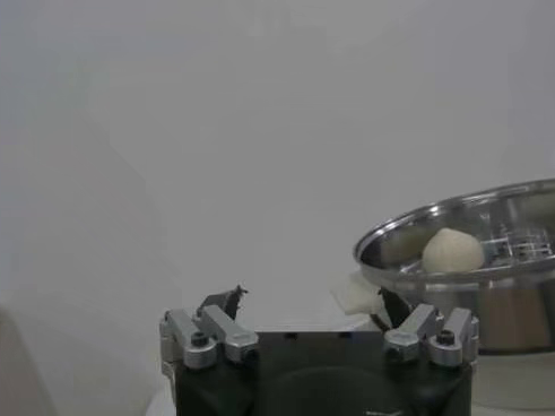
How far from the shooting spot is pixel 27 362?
72.7 centimetres

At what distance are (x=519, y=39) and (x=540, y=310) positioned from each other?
0.594 m

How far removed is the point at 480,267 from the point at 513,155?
35.2 cm

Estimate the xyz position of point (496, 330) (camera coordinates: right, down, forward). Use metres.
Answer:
(0.173, 0.097, 0.284)

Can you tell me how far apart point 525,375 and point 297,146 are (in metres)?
0.487

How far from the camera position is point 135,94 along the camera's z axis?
0.654 metres

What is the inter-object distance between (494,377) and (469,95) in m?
0.535

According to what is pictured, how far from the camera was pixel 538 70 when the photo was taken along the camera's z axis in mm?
662

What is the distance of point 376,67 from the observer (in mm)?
656

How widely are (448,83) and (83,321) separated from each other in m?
0.814

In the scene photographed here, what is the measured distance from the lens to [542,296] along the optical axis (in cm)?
26.8

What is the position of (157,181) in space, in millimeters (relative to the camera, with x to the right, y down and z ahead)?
(-215, -48, 678)

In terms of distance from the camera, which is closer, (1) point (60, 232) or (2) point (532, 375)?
(2) point (532, 375)

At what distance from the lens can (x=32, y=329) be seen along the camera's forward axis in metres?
0.716

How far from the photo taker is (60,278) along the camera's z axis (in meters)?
0.702

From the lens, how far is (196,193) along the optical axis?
2.244 feet

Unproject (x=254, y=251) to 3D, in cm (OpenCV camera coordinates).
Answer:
(-4.2, 8.2, 70.3)

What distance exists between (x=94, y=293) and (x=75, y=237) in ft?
0.361

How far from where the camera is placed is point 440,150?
67.9cm

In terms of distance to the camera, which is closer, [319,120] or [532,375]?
[532,375]
